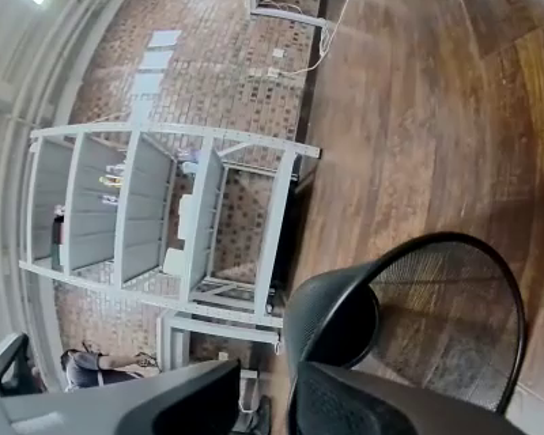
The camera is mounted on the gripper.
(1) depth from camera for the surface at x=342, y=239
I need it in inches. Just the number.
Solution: 24
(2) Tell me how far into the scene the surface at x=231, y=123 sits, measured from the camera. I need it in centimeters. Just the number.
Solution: 164
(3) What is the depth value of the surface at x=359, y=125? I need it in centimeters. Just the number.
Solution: 65
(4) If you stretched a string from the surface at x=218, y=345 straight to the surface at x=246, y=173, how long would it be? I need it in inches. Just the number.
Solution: 59
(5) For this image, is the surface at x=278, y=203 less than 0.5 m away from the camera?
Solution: Nope
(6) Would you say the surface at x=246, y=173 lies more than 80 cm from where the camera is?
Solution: Yep
